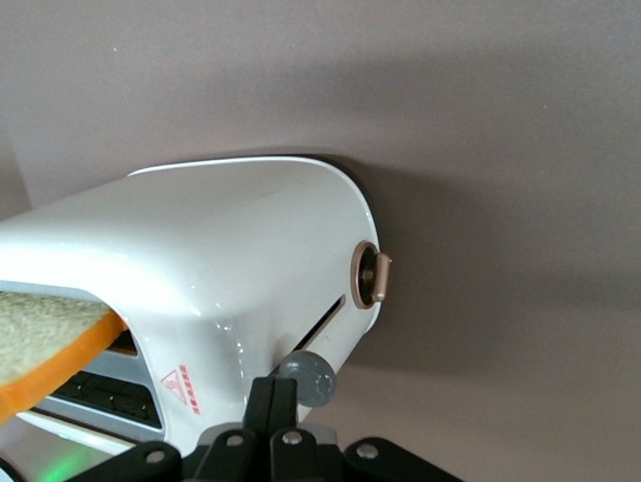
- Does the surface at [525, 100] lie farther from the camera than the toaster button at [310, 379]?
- Yes
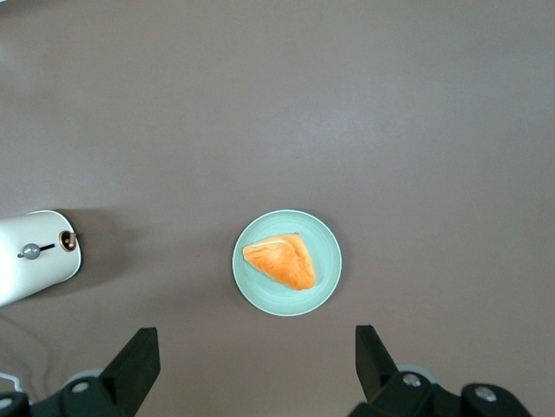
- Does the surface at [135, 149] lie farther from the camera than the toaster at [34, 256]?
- Yes
